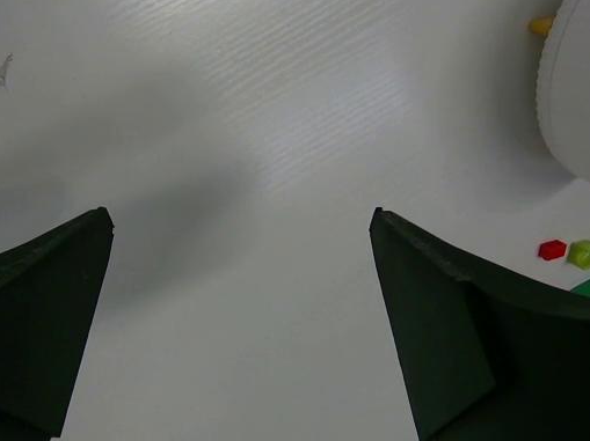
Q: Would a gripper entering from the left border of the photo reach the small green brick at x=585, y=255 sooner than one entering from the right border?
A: no
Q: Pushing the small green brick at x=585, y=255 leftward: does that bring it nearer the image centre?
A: yes
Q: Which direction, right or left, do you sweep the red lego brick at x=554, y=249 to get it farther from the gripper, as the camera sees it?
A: right
